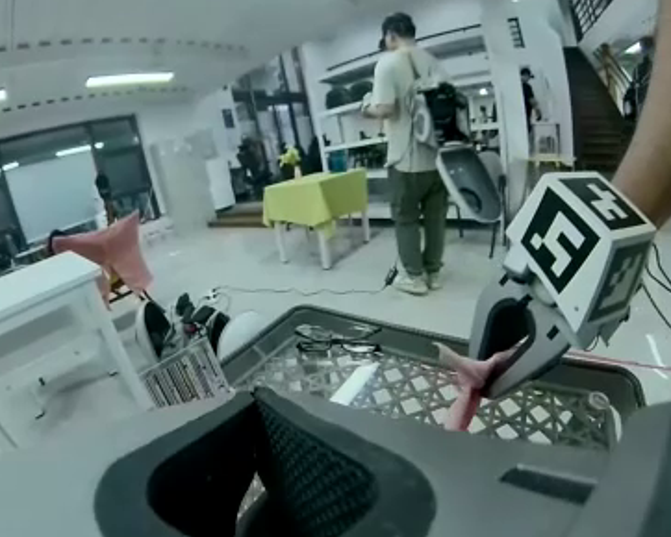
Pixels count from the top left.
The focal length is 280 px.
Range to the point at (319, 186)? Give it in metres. 2.08
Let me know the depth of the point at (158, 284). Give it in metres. 2.49
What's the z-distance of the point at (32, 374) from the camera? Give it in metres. 0.50
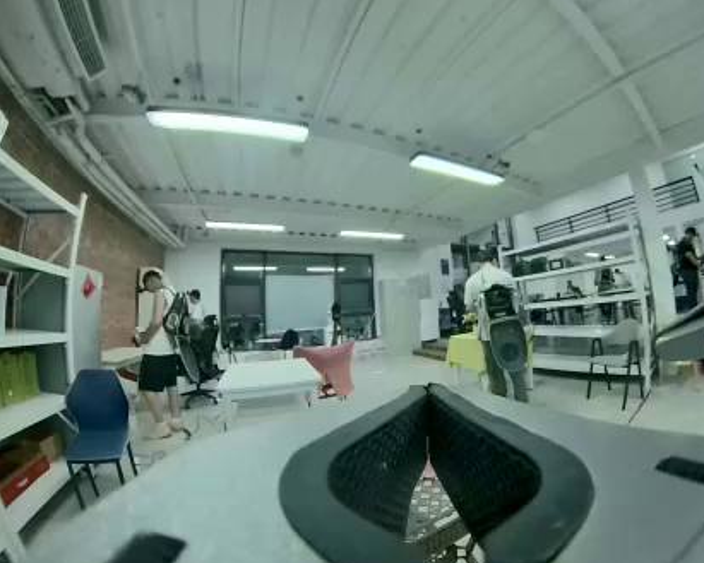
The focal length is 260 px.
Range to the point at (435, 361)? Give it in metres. 4.75
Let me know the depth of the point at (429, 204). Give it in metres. 4.11
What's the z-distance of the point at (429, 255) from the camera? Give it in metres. 6.20
